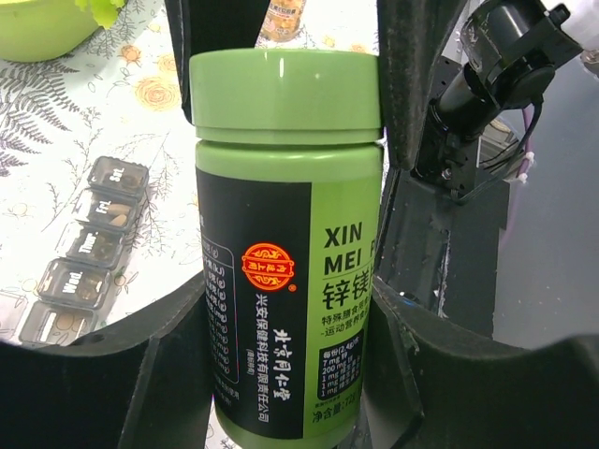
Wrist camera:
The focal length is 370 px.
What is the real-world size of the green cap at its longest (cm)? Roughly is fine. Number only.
4
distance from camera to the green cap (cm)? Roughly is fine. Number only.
7
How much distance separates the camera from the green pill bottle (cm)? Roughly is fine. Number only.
7
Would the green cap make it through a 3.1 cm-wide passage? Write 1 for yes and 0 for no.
1
